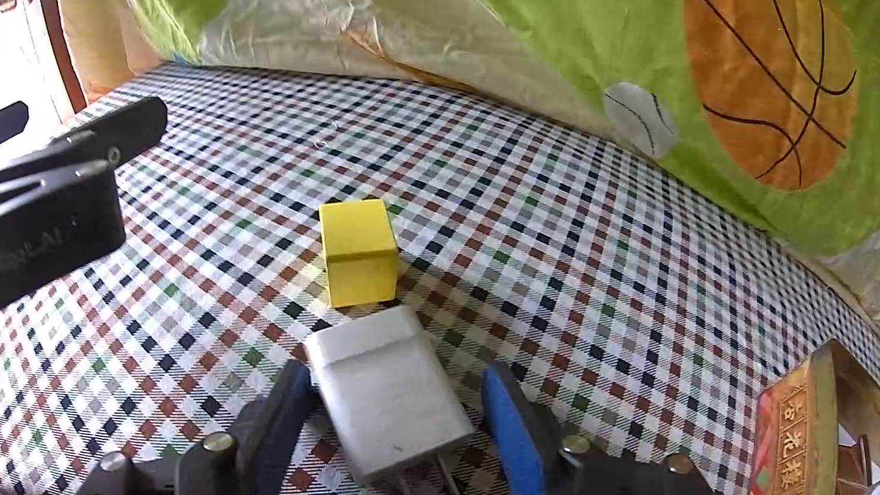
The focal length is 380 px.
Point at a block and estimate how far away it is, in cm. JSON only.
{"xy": [357, 235], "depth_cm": 12.7}
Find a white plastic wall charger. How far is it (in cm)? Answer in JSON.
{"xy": [395, 410], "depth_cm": 9.9}
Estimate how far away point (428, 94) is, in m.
0.258
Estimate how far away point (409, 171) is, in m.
0.201
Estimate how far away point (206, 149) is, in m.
0.214
